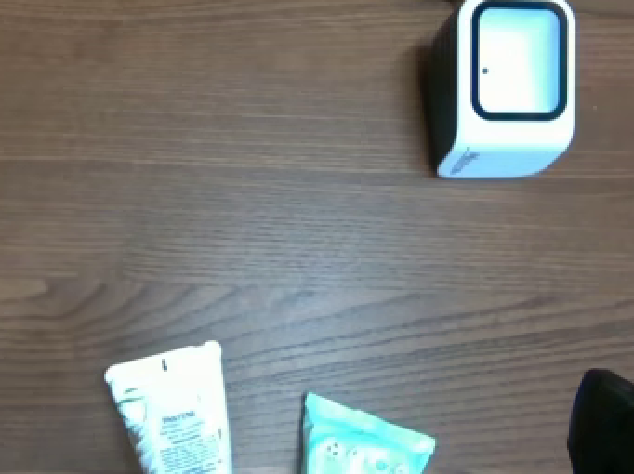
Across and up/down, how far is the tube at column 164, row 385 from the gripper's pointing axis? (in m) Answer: The in-plane displacement from the gripper axis to the tube at column 164, row 385 amounts to 0.050 m to the left and 0.209 m down.
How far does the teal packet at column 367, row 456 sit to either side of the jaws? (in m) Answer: Seen from the wrist camera, the teal packet at column 367, row 456 is offset from the fingertips by 0.080 m to the right.
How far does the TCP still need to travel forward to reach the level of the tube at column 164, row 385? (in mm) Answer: The along-axis distance from the fingertips to the tube at column 164, row 385 works out to 219 mm.
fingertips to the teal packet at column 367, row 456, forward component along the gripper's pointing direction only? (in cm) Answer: Looking down the gripper's axis, the fingertips are behind the teal packet at column 367, row 456 by 20.2 cm.
